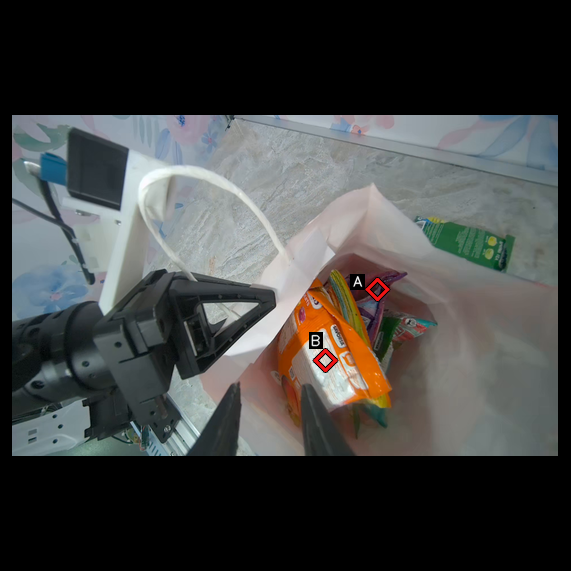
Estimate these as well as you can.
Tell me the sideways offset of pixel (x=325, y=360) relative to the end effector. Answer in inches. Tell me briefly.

2.1 in right.

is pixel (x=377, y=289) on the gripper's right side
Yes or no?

yes

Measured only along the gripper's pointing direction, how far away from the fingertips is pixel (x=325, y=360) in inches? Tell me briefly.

2.7 in.

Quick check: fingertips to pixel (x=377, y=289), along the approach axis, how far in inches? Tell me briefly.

4.6 in forward.

